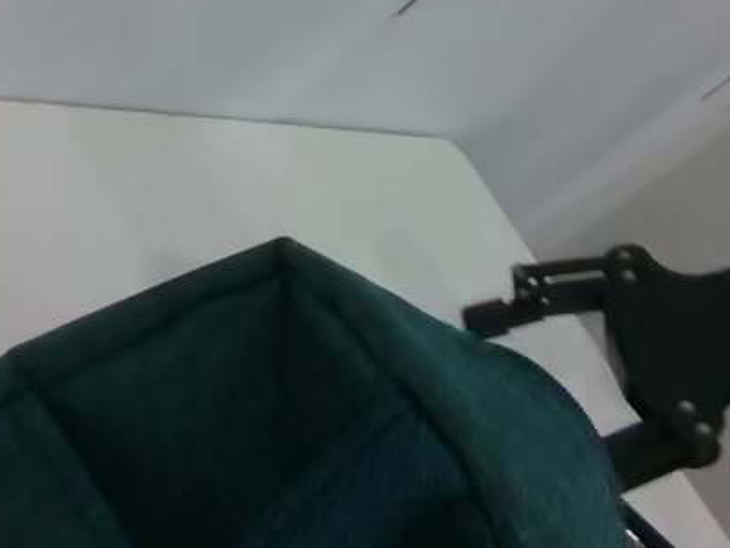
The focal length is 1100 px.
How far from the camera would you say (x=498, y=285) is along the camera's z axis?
0.795 meters

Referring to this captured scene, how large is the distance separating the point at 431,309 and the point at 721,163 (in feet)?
3.124

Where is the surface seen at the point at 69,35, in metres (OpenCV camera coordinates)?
(-0.126, -0.102, 0.457)

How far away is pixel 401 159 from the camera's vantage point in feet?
2.567

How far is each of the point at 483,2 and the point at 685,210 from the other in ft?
3.157

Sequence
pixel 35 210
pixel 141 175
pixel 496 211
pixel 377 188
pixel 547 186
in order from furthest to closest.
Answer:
pixel 547 186 > pixel 496 211 > pixel 377 188 > pixel 141 175 > pixel 35 210

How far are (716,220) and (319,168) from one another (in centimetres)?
99.3

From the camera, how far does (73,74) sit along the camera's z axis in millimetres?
487

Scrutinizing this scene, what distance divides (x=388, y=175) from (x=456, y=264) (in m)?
0.077

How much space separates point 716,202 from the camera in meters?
1.531

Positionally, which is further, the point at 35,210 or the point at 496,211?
the point at 496,211

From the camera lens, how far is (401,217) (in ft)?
2.397

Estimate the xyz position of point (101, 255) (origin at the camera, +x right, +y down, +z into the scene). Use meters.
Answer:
(-0.115, -0.008, 0.474)

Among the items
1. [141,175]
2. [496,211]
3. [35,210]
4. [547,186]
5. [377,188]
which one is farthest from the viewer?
[547,186]

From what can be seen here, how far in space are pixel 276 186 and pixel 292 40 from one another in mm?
92

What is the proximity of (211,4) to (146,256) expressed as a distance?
0.393ft

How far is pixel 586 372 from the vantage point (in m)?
0.834

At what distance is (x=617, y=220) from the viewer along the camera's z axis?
5.193 ft

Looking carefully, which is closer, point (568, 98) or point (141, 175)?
point (141, 175)

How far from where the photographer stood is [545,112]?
94.8 centimetres

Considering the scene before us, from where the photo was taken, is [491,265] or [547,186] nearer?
[491,265]

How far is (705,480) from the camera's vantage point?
1.598m

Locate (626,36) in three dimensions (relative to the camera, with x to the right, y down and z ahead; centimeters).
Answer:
(20.4, -18.7, 87.4)
